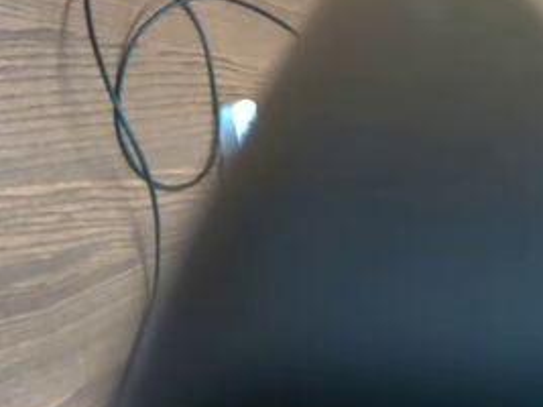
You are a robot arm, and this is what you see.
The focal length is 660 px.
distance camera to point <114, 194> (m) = 0.588
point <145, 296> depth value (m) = 0.618
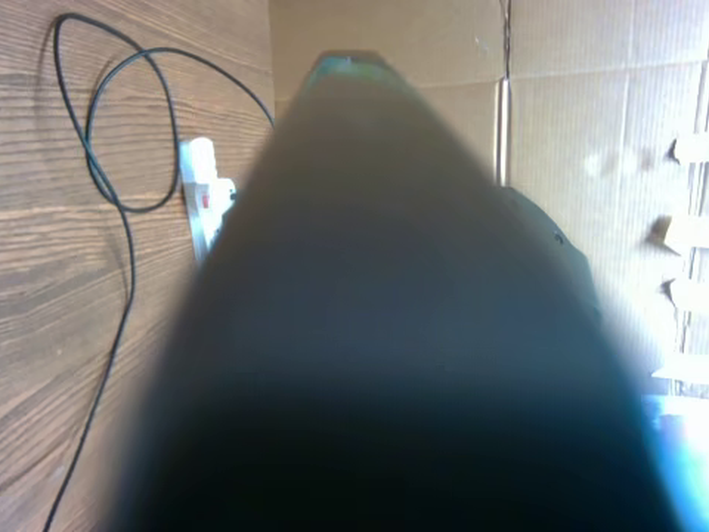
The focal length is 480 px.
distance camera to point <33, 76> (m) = 0.414
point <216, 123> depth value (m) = 0.740
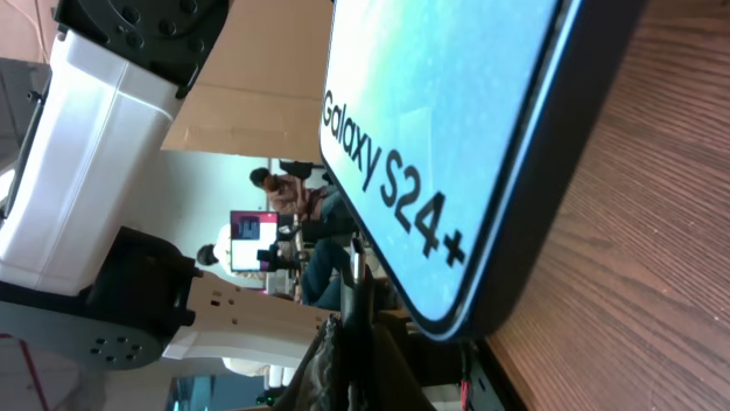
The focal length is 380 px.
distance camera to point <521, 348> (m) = 0.401
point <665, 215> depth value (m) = 0.262
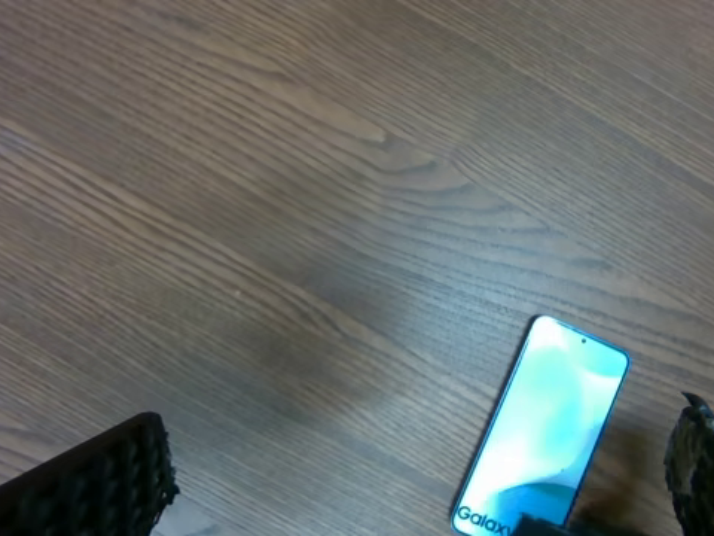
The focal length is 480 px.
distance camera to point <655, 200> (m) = 0.335
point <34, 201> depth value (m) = 0.337
